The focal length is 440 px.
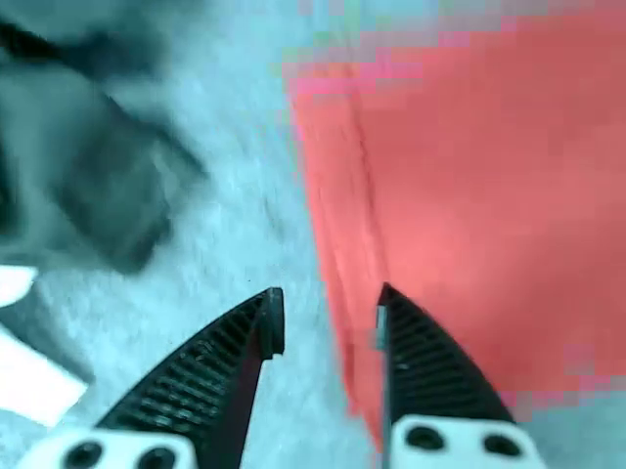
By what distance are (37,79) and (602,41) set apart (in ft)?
0.589

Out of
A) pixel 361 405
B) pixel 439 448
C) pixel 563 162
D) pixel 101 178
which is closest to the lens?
pixel 439 448

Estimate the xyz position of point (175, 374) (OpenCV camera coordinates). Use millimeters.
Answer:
(-26, 30, 94)

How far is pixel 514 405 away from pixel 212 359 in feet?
0.506

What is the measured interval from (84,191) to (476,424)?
123 millimetres

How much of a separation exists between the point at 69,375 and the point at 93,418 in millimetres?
24

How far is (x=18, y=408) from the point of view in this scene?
18.9 centimetres

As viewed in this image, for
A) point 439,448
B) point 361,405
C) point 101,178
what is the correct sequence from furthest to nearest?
point 361,405 > point 101,178 > point 439,448

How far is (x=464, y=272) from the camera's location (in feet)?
0.580

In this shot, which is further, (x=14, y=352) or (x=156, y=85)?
(x=14, y=352)

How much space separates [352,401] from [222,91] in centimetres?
13.9

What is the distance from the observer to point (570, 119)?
15.8 cm

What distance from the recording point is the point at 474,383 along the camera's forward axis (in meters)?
0.088

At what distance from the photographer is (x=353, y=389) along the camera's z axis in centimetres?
19.3

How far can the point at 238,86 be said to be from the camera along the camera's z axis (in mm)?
156

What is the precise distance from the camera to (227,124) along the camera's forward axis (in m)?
0.160

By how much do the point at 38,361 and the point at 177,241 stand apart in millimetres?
79

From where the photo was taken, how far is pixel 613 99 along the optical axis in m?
0.156

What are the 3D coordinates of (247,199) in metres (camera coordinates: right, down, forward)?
(-0.020, -0.011, 0.169)

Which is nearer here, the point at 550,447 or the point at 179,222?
the point at 179,222

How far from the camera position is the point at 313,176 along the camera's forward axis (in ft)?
0.545

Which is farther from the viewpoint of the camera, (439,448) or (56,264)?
(56,264)

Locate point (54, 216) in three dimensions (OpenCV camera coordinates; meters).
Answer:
(-0.074, -0.004, 0.133)
